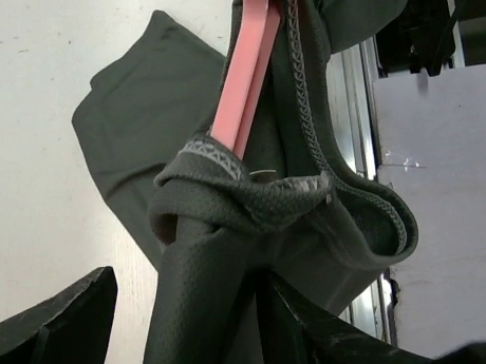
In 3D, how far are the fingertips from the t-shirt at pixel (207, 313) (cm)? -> 4.5 centimetres away.
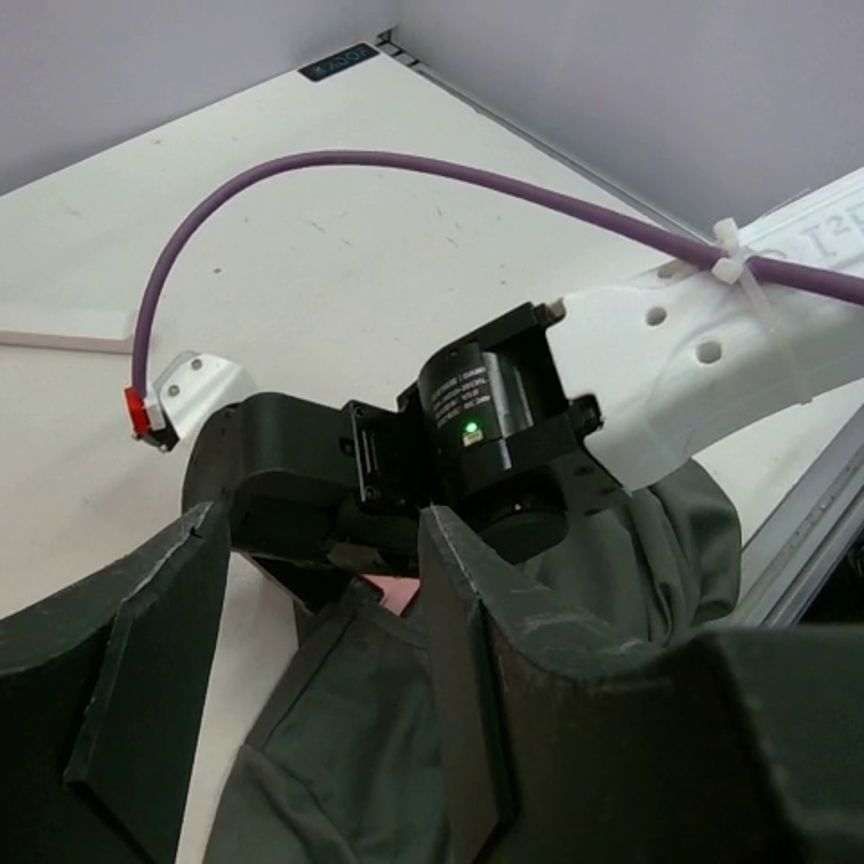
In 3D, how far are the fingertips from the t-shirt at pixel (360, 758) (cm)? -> 32.7 centimetres away.
